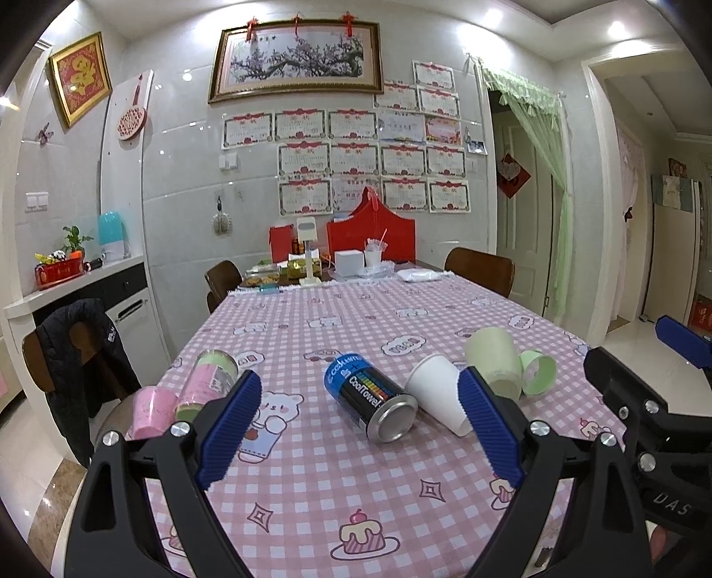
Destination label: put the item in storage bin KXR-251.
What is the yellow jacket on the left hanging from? The jacket is black rather than yellow, and it hangs on a chair.
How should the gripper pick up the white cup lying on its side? Grip gently around its sides.
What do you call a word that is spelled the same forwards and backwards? It is called a palindrome.
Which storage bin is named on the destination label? The label names storage bin KXR-251.
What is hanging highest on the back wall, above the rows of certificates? It is a framed picture of a tree with blossoms.
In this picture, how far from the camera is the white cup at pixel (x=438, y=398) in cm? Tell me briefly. The distance between the lens and the white cup at pixel (x=438, y=398) is 27.9 cm.
